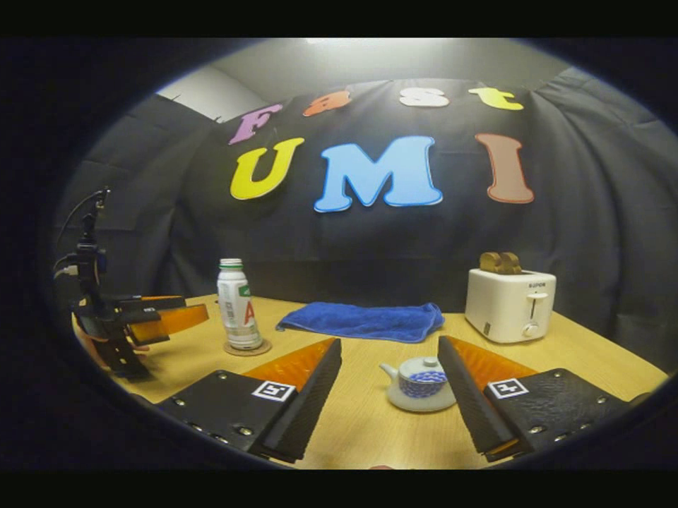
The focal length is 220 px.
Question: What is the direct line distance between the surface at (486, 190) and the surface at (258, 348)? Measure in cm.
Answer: Around 70.0cm

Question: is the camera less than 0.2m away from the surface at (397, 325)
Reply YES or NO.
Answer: NO

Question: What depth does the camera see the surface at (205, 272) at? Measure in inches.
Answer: Around 34.0in

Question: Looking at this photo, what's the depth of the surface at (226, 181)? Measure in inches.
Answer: Around 30.7in

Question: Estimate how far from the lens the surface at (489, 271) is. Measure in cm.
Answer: Around 38.5cm

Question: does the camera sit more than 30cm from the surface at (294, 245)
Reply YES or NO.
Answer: YES

